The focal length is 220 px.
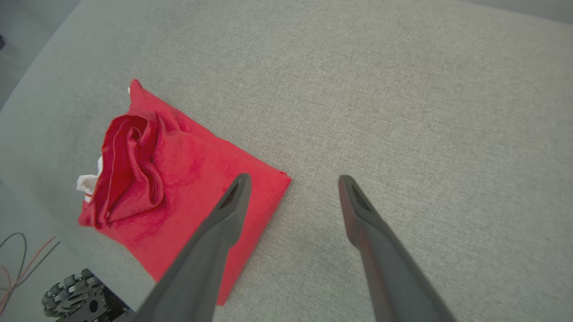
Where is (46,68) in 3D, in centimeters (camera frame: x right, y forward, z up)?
(-45.2, 39.2, 17.6)

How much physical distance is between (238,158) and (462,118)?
0.221 metres

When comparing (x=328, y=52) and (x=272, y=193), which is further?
(x=328, y=52)

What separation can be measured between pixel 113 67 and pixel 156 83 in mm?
103

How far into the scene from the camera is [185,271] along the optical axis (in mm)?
61

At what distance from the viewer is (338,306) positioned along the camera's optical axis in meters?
0.187

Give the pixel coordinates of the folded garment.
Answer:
(179, 192)

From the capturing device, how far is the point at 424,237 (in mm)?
184

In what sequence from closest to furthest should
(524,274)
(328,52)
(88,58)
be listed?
1. (524,274)
2. (328,52)
3. (88,58)

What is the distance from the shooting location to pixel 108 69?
33.4 cm

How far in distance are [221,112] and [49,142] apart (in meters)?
0.307

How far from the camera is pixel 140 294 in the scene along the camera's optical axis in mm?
242

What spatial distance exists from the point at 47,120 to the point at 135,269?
1.012 feet

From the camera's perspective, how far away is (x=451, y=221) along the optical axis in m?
0.183

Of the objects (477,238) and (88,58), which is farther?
(88,58)

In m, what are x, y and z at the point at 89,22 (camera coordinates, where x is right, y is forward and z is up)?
(-0.373, 0.398, 0.265)

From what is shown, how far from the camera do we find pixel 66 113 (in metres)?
0.334

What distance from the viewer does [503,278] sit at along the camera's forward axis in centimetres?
16.5
